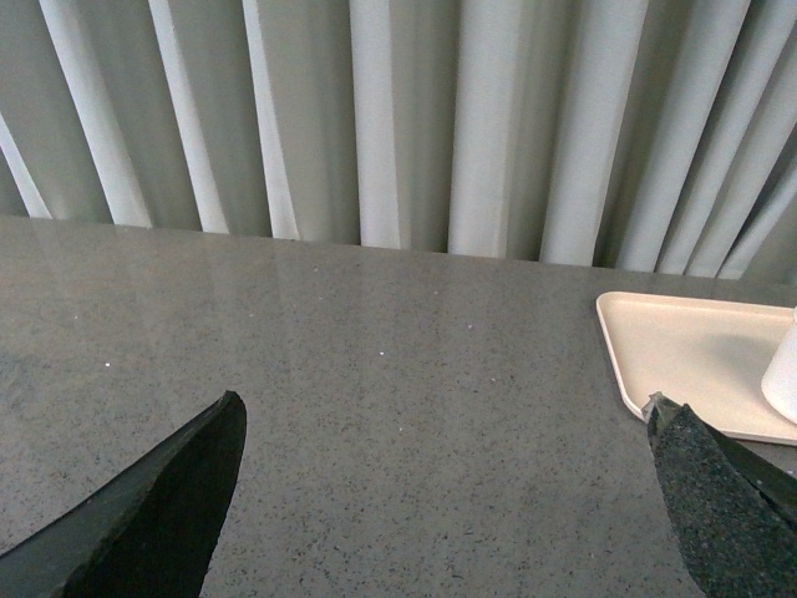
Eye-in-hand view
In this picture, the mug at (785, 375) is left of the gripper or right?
Right.
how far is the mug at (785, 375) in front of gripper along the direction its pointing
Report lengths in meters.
~0.245 meters.
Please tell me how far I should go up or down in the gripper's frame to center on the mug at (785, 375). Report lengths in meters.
Down by 0.183 meters.
